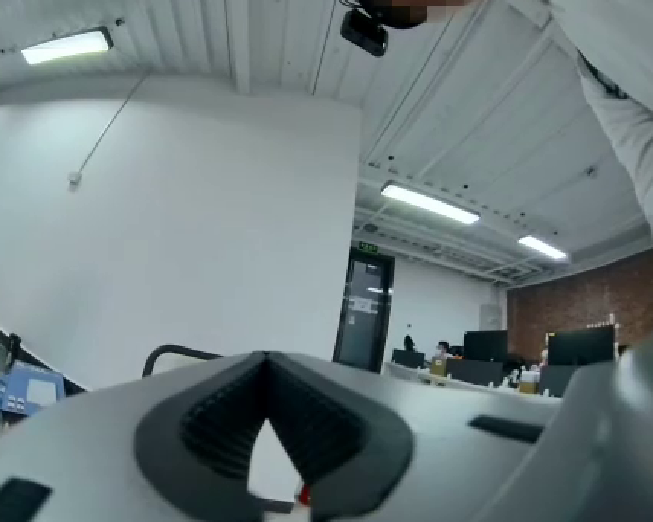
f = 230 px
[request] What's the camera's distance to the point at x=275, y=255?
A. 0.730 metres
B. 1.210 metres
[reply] B.
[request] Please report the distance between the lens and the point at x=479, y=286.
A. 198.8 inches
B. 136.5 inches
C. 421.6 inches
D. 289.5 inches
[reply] A.
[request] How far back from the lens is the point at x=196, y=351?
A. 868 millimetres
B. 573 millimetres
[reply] A.
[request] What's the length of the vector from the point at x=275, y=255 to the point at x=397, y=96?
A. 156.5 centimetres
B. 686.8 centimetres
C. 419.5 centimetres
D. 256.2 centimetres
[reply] A.
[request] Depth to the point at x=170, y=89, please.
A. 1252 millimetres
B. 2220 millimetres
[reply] A.
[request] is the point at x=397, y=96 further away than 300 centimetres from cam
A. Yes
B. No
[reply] B.
